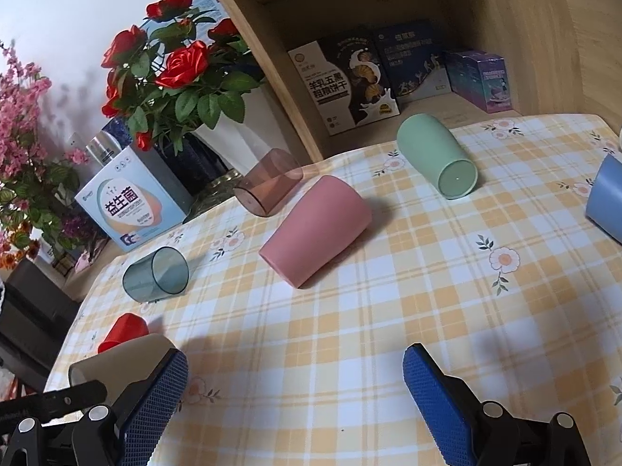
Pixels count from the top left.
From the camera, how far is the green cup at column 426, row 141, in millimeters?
The depth is 275 mm.
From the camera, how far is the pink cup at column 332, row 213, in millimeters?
The depth is 266 mm.
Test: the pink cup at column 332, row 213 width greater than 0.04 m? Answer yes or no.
yes
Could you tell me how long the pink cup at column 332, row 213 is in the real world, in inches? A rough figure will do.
I make the pink cup at column 332, row 213 about 4 in.
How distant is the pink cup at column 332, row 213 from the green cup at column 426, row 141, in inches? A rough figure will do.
Somewhere around 6 in.
